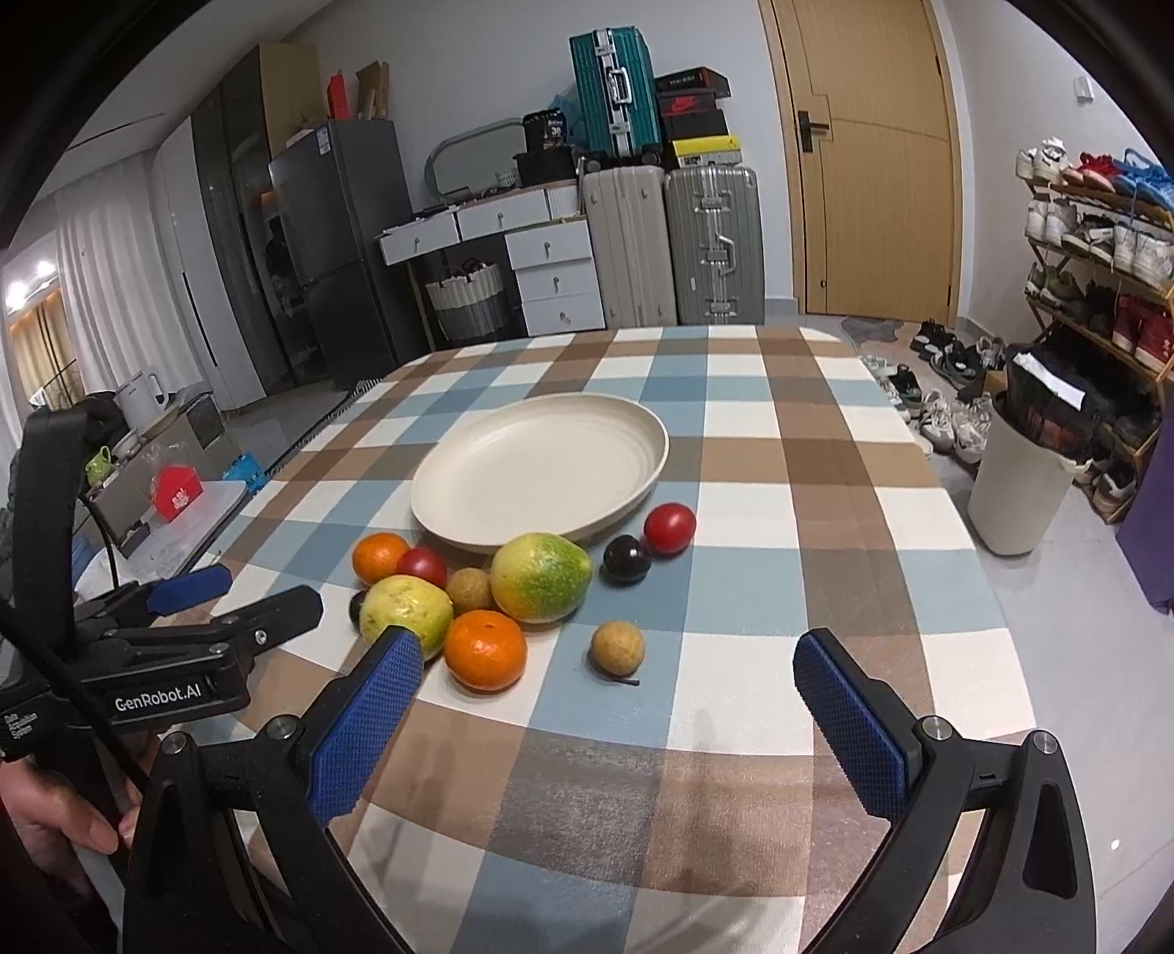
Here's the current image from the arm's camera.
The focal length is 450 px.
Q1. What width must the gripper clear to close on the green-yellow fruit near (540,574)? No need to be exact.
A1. Roughly 51 mm.

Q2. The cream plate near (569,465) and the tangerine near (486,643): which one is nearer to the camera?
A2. The tangerine.

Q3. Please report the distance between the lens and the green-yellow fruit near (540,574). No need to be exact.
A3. Roughly 216 mm.

